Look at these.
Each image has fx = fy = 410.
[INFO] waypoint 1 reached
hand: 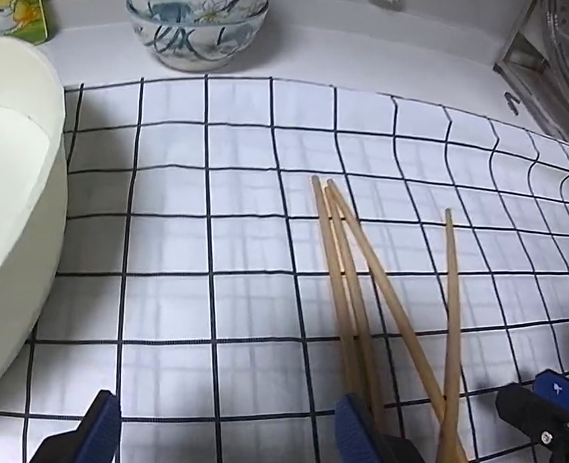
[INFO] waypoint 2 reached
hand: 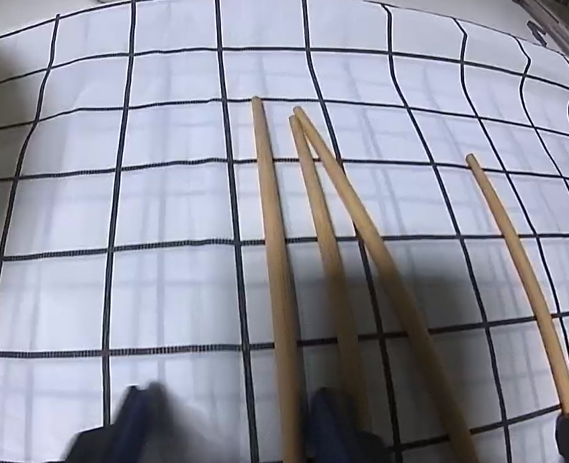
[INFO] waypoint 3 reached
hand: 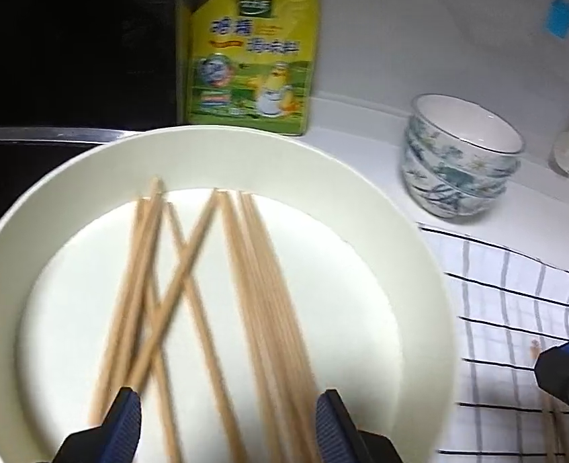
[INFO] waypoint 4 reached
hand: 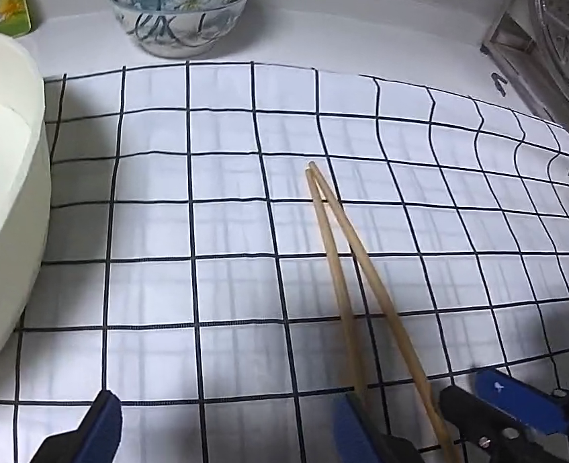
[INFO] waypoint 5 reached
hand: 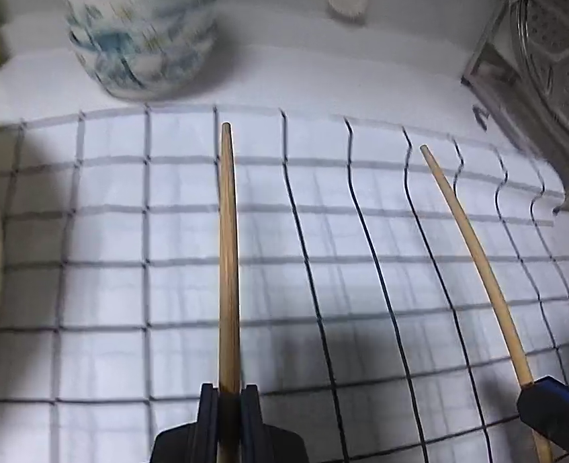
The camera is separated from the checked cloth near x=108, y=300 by 204 millimetres.
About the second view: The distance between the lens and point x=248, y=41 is 210 millimetres.
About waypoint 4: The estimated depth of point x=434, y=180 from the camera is 301 millimetres.
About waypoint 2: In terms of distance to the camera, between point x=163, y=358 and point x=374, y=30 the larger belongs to point x=374, y=30.
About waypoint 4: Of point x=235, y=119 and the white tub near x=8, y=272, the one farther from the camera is point x=235, y=119.
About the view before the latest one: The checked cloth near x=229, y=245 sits 233 millimetres from the camera.
